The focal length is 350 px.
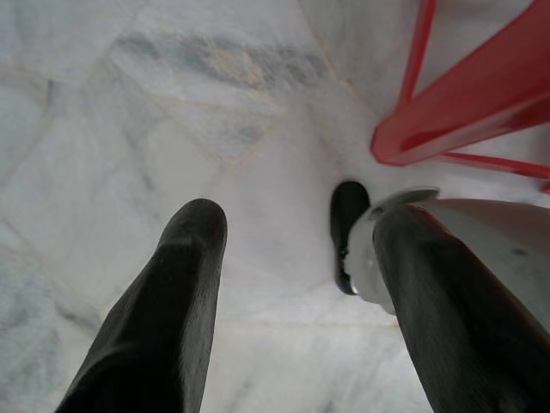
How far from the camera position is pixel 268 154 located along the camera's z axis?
25.09 inches

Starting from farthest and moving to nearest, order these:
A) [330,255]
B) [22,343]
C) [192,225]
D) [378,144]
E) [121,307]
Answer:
[22,343] > [330,255] > [378,144] > [192,225] > [121,307]

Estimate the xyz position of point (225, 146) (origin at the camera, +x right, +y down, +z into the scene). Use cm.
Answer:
(-9.5, -11.2, 64.3)

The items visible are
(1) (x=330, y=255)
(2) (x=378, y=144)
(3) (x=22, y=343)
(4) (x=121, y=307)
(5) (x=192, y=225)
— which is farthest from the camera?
(3) (x=22, y=343)

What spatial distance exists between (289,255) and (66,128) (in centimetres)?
49.0

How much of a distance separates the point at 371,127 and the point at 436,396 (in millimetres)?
590

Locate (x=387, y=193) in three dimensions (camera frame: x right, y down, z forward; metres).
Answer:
(0.195, -0.026, 0.625)

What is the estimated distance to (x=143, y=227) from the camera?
0.672 m

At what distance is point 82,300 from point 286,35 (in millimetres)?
639

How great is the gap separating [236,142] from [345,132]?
0.195m

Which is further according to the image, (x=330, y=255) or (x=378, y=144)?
(x=330, y=255)

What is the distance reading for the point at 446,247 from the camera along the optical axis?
7.5cm

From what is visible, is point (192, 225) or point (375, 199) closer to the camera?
point (192, 225)

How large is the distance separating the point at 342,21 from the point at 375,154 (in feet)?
0.786

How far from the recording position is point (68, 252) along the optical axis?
0.692 metres

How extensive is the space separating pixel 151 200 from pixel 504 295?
2.179 ft

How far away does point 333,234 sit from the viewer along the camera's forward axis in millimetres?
636

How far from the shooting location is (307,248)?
25.45 inches

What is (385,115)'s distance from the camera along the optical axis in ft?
2.013

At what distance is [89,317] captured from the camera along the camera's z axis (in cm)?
69.9

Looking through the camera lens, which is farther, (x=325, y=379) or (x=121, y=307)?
(x=325, y=379)

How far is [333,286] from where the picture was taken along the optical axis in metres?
0.648

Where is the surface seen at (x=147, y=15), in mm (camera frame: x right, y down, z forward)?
(-237, -352, 636)
